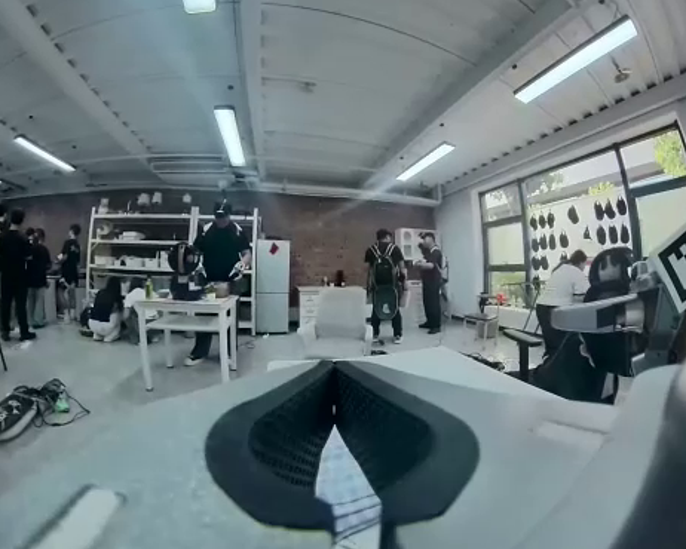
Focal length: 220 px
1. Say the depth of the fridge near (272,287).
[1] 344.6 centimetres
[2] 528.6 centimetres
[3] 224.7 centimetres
1
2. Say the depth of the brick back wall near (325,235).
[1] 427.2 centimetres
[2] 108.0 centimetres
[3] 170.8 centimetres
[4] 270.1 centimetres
1
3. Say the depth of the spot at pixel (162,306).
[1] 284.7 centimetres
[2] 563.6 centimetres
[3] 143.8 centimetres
3
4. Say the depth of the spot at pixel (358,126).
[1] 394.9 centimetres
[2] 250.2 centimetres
2
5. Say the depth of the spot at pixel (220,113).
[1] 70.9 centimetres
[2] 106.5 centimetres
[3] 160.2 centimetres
3
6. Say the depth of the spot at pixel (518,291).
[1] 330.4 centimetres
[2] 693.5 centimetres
1
